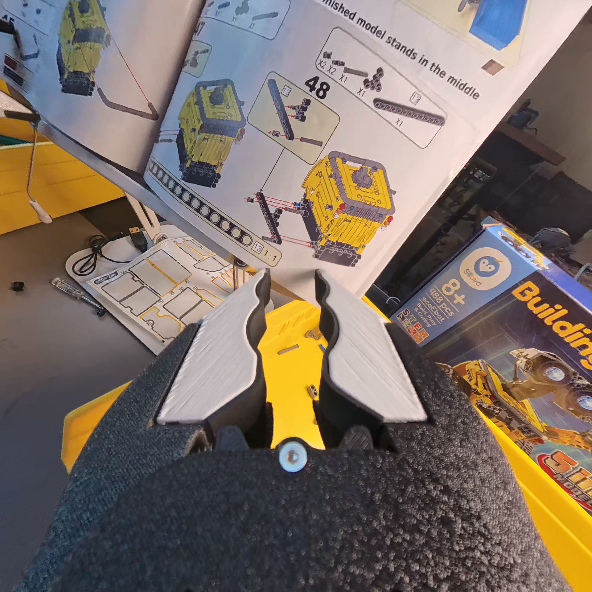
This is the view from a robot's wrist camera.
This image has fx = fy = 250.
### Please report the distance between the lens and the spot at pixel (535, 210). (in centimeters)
About 179.1cm.

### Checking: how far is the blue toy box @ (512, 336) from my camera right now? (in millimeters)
About 257mm.

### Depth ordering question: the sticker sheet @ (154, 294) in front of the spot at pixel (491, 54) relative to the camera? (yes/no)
No.

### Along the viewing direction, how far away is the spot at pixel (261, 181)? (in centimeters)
About 14.6cm.

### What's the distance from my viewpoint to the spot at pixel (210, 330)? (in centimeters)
About 9.0cm.

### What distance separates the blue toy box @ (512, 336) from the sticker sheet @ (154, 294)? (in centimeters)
About 40.1cm.

